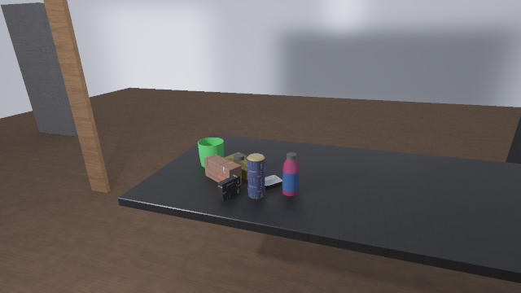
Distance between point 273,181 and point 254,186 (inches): 5.3
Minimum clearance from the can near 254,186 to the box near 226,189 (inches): 1.2
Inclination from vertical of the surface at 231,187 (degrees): 0
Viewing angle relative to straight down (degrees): 69
